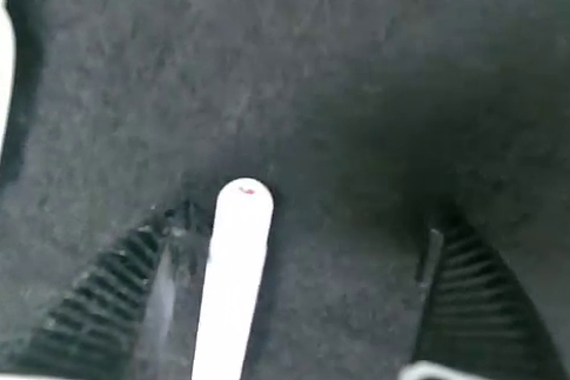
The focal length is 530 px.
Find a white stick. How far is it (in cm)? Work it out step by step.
Position in the image: (233, 300)
Edge pixels: (201, 302), (254, 314)
Apparent size = sqrt((254 - 201)^2 + (314 - 302)^2) = 54 px
Real size: about 1.3 cm
Depth = focal length * real size / apparent size = 530 * 1.3 / 54 = 12.8 cm
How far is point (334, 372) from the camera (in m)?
0.138
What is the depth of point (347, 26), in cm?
9.3
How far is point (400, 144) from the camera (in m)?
0.104
